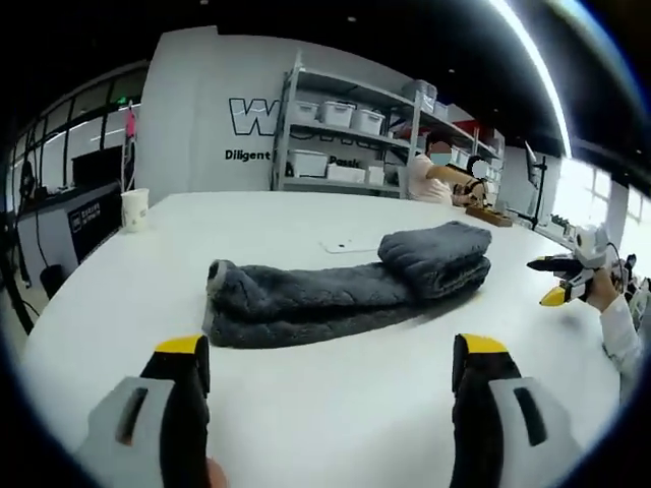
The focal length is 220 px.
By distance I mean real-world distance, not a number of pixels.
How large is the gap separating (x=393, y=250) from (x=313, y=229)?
25.7cm

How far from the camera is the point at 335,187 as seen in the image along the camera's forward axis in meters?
2.703

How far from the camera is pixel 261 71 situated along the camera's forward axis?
6.062ft

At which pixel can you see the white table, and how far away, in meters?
[305,417], 0.105 meters

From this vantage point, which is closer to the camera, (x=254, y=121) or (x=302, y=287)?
(x=302, y=287)

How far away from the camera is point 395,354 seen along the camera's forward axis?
0.166m

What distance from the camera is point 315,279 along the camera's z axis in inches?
7.80

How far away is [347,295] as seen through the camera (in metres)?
0.188

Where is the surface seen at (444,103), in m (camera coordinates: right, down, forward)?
(2.152, -2.620, 2.958)

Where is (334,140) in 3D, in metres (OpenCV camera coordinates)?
(0.068, -1.328, 2.566)

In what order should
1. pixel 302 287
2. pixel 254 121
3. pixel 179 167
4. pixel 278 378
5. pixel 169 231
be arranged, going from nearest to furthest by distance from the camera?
pixel 278 378 → pixel 302 287 → pixel 169 231 → pixel 179 167 → pixel 254 121

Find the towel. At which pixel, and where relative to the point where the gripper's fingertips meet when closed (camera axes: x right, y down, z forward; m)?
(346,295), offset (0.018, -0.004, 0.063)

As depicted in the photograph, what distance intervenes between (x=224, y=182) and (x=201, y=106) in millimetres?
985

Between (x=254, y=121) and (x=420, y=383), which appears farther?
(x=254, y=121)

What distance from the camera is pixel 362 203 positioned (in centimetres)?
83.4

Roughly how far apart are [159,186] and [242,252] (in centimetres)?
238.7

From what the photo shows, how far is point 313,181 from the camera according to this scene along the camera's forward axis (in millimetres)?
2099

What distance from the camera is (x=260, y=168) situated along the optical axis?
2.350 metres

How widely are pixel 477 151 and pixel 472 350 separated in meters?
4.808
